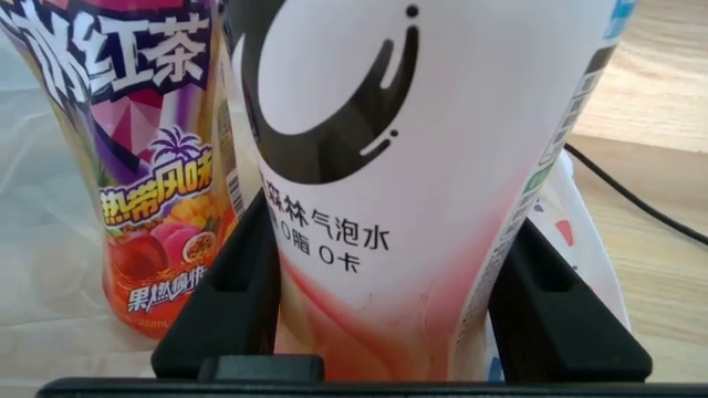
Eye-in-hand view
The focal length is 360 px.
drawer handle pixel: not in view
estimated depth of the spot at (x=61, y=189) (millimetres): 178
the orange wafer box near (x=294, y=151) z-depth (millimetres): not found
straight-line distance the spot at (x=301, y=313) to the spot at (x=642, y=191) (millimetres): 348
